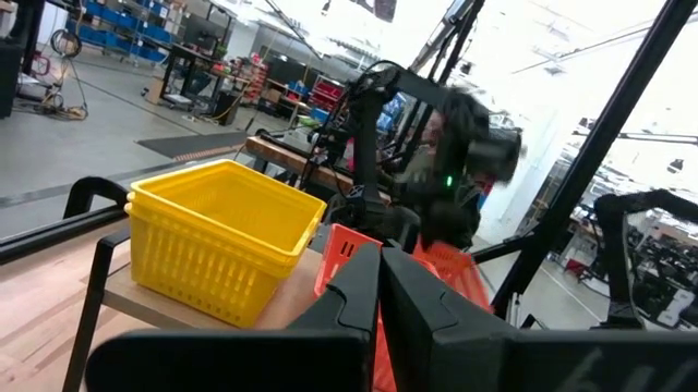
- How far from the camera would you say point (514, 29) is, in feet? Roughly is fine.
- 16 ft
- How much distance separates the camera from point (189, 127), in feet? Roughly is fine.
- 16 ft
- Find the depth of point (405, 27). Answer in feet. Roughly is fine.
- 16 ft
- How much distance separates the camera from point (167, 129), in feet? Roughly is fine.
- 15 ft
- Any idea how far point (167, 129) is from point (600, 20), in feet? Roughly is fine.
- 18 ft
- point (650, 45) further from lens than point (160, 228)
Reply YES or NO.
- YES
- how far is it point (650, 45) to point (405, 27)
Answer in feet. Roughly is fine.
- 15 ft
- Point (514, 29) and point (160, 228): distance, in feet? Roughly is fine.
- 18 ft
